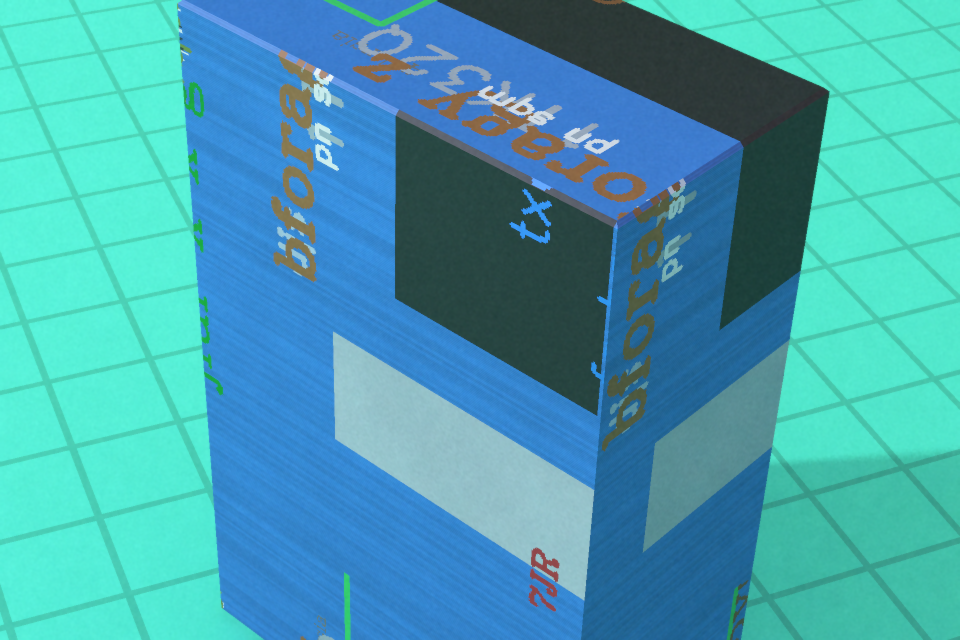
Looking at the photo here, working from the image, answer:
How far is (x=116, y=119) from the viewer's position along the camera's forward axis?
0.593 meters

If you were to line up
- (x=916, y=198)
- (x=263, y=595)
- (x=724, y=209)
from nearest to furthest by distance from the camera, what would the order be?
(x=724, y=209) → (x=263, y=595) → (x=916, y=198)

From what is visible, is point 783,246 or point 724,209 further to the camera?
point 783,246

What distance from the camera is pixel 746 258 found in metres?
0.323

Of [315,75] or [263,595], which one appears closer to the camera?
[315,75]

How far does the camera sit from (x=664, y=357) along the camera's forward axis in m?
0.316

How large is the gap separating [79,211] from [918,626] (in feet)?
0.870

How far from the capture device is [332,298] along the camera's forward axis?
1.131 ft

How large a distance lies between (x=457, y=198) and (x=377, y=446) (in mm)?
66

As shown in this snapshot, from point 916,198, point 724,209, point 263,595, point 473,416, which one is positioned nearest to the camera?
point 724,209

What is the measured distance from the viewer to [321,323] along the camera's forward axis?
351 millimetres

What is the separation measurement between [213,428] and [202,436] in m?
0.082

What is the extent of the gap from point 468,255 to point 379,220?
0.020 metres

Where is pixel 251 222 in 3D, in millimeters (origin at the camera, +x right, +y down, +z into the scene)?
(-42, -18, 352)

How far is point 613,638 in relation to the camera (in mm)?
350

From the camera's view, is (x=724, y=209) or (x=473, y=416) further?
(x=473, y=416)

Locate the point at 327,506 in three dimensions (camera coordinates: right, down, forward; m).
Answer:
(-0.030, 0.037, 0.378)

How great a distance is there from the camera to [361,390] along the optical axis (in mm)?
352

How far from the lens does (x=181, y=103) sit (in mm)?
601

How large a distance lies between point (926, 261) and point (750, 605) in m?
0.152

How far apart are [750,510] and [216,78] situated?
0.432 ft

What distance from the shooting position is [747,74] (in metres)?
0.322

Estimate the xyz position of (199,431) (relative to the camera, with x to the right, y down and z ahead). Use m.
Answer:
(-0.070, 0.028, 0.477)
